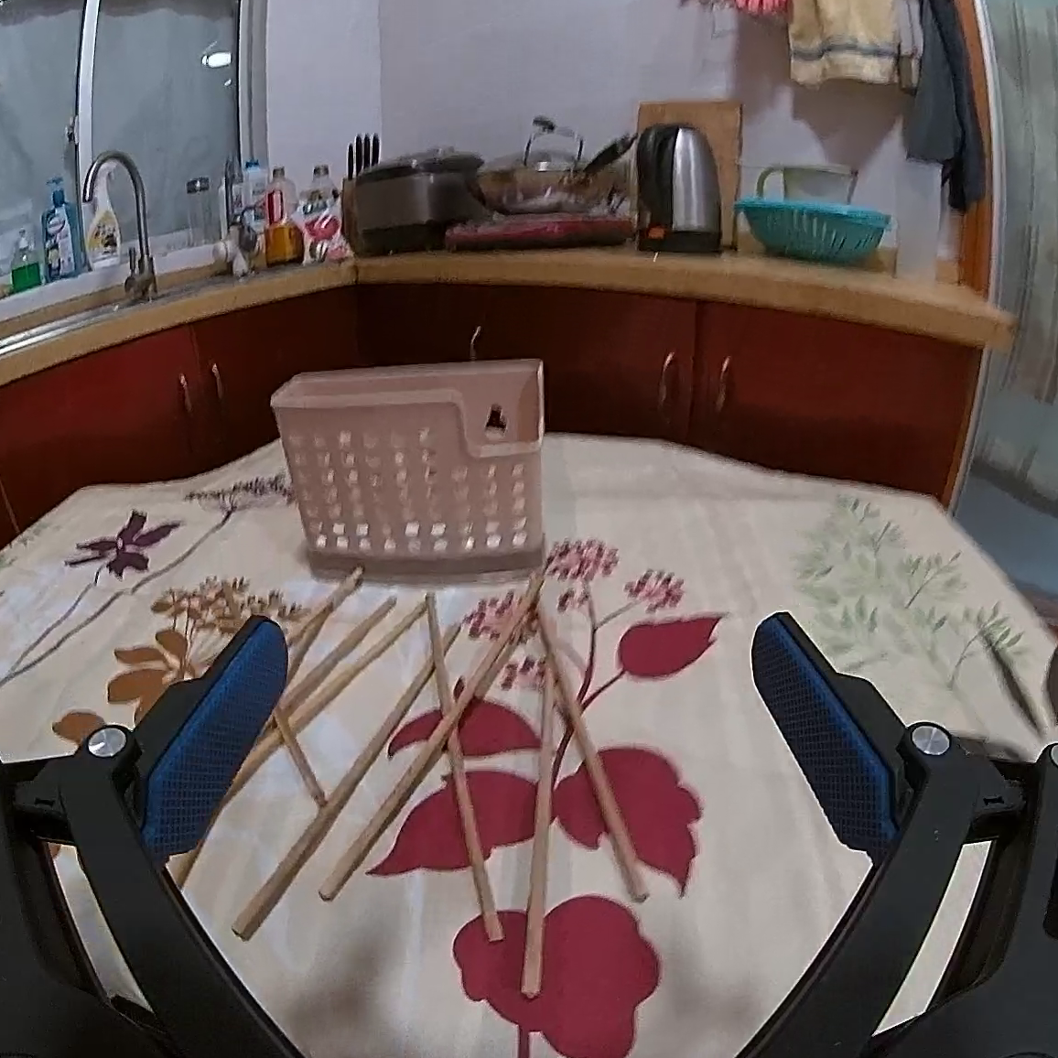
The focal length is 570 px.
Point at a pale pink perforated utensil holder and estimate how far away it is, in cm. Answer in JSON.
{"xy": [416, 469], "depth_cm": 37.1}
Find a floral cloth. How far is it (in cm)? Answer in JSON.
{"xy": [675, 548], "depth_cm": 44.0}
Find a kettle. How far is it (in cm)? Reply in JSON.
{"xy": [675, 159], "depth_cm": 77.4}
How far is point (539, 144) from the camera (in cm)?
94.0
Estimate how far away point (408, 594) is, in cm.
39.8
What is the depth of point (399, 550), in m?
0.400
